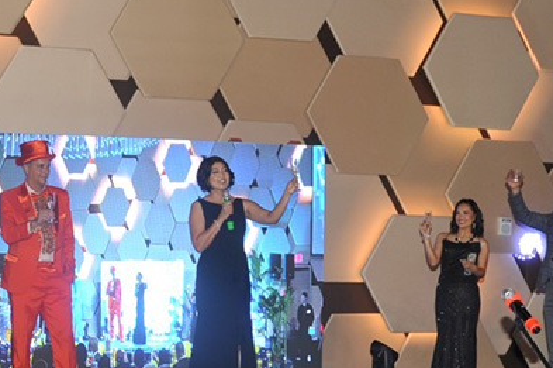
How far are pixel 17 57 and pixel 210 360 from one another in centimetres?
234

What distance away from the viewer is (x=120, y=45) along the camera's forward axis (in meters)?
6.72

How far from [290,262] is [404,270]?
1.23 meters

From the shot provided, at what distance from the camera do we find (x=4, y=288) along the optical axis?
570cm

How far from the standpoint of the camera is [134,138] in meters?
6.29

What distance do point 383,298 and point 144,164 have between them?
197 centimetres

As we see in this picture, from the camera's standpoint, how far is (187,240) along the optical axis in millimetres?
6327

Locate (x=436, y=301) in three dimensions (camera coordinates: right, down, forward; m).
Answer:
(0.87, 0.64, 6.11)

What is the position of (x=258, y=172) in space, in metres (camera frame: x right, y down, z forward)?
(-0.11, -0.06, 6.44)

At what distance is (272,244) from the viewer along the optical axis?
21.0ft

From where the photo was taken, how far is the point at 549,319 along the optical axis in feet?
20.9

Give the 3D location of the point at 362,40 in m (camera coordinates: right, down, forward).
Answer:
(0.55, -0.93, 7.35)

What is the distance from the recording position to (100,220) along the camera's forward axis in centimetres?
620

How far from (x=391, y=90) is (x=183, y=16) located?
1493mm

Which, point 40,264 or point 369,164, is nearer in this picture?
point 40,264

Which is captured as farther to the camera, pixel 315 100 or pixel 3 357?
pixel 315 100

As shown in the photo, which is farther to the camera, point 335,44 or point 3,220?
point 335,44

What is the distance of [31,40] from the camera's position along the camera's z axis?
6.54 metres

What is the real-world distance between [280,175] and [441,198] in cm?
151

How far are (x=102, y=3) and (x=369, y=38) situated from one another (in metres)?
1.80

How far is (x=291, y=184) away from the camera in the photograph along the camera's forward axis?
5.58 m
